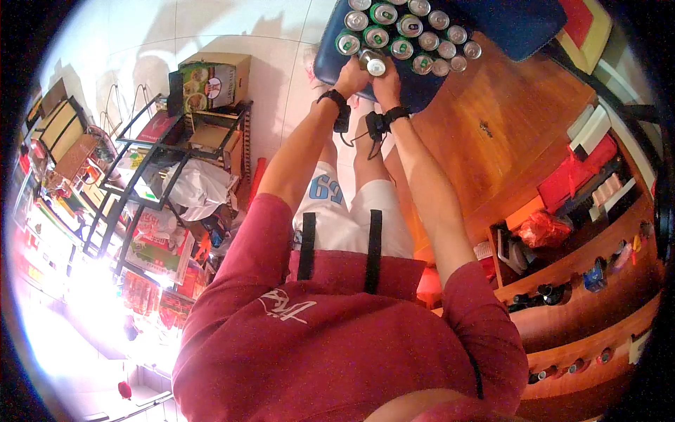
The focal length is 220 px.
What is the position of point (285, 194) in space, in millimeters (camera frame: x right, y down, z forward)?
(-87, -26, 318)

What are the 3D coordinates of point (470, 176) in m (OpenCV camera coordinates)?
(0.445, -0.123, 0.649)

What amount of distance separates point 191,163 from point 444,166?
3.622ft

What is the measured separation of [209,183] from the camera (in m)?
0.821

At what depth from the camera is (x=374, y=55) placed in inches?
16.19

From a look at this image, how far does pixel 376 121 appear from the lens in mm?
445

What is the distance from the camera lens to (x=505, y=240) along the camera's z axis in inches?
24.55

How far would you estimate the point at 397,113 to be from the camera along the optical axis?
1.395ft

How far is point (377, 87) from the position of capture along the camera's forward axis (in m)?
0.427

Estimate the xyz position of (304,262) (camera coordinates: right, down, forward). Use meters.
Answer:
(-0.091, 0.120, 0.495)

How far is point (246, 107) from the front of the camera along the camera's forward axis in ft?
3.445

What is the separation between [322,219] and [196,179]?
0.667 metres

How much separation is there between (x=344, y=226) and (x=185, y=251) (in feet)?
2.745

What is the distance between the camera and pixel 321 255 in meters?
0.499

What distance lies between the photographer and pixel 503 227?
2.081 ft
